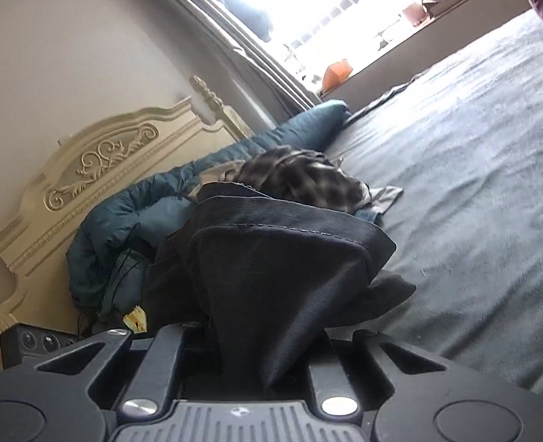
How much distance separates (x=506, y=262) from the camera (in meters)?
0.327

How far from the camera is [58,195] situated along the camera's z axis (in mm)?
1239

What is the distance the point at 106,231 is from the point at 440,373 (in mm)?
1231

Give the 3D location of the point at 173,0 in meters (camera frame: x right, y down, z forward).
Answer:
(-0.663, -1.593, 1.992)

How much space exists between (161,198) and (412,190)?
94.0cm

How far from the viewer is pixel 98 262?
1125 millimetres

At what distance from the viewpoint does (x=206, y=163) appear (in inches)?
58.52

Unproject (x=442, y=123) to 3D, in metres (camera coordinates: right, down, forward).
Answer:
(0.446, -0.249, 0.773)

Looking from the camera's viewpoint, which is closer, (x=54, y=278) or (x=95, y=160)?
(x=54, y=278)

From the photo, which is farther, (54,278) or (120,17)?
(120,17)

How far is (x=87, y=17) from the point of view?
1.634 meters

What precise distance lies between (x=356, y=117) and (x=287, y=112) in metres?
0.773

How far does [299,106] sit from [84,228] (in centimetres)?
153.3

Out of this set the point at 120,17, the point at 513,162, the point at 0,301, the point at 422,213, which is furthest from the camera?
the point at 120,17

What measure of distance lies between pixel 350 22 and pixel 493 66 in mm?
1877

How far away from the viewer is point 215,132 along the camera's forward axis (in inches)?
76.68

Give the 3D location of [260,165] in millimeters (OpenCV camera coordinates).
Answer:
(-27, -144, 870)

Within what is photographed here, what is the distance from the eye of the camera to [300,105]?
214.0cm

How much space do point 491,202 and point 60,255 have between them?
140.1 cm

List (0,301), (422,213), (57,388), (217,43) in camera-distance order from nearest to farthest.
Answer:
(57,388), (422,213), (0,301), (217,43)

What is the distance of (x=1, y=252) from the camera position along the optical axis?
3.334ft

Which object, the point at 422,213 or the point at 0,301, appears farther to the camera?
the point at 0,301

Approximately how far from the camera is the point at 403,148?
0.835 m
